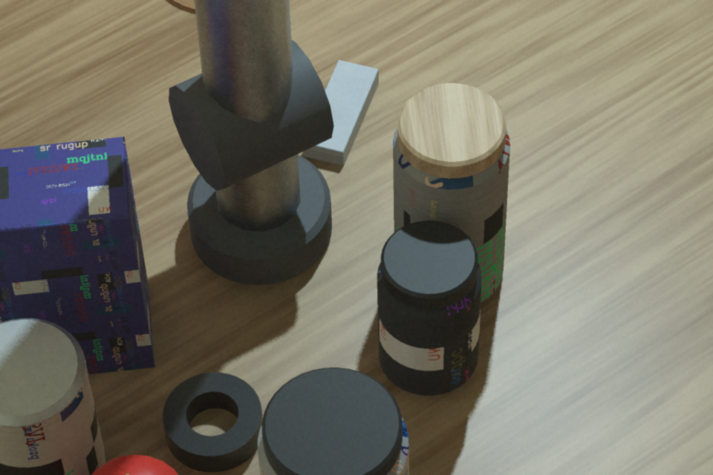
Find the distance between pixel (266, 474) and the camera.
4.0 ft
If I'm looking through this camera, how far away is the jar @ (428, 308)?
4.3 ft
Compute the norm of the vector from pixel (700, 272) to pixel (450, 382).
0.6 ft
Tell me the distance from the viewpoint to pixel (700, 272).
4.7 ft
